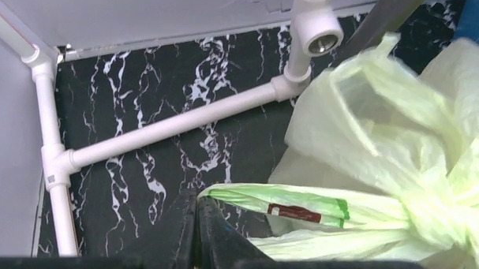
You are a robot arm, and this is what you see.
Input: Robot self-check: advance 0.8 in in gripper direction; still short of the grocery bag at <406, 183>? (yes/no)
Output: no
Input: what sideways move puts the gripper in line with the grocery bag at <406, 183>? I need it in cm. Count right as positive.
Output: +9.6
